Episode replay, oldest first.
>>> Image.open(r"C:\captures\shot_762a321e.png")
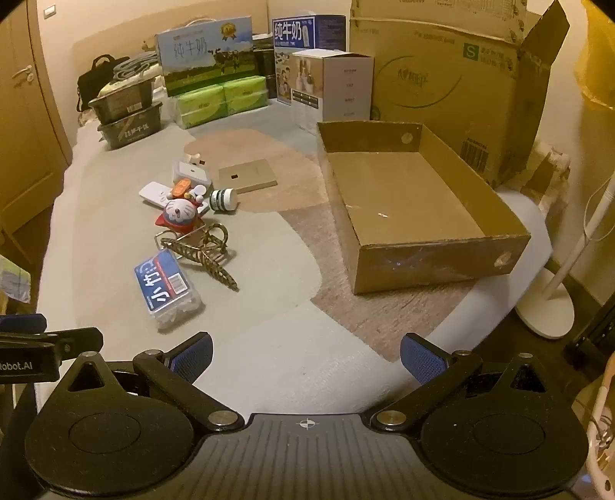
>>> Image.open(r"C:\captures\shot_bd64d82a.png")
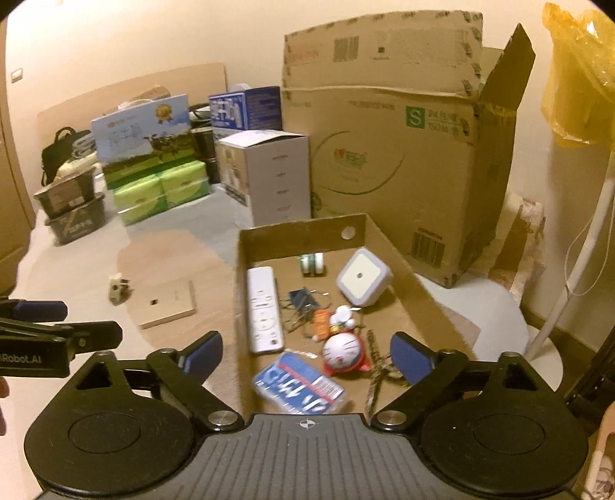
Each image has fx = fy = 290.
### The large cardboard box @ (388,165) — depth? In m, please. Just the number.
0.392

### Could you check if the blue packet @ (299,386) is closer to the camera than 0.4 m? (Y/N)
Y

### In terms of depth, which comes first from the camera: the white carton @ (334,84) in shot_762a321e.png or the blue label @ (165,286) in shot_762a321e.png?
blue label

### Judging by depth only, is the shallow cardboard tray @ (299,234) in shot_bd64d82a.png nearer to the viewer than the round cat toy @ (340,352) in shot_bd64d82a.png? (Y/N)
N

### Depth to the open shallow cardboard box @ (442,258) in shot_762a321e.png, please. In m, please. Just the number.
0.263

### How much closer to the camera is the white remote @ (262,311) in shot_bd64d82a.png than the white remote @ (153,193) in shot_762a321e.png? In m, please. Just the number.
0.055

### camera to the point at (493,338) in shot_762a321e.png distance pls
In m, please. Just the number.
0.743

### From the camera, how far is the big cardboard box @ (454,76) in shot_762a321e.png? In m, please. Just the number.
0.365

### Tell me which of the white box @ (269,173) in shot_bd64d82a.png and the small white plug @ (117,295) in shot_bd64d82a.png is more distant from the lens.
white box

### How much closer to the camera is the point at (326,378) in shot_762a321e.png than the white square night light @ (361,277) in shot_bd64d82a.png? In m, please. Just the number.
0.138

